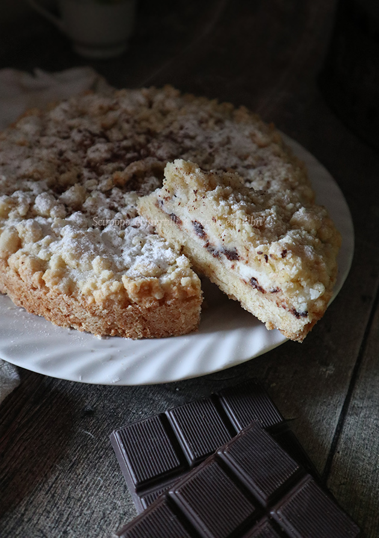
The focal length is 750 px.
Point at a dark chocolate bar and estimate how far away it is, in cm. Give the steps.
Location: (243, 497)
Edges: (117, 534), (326, 494)
Size in the image = √((326 − 117)² + (534 − 494)²) = 213 px
Physical size ≈ 10.1 cm
Depth = focal length × physical size / size in the image = 750 × 10.1 / 213 = 35.6 cm
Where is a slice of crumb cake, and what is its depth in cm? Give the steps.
Location: (249, 243)
Edges: (163, 185), (329, 297)
Size in the image = √((329 − 163)² + (297 − 185)²) = 200 px
Physical size ≈ 11.2 cm
Depth = focal length × physical size / size in the image = 750 × 11.2 / 200 = 42.0 cm
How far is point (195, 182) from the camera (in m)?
0.425
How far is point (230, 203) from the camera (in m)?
0.421
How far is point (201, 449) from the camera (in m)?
0.383
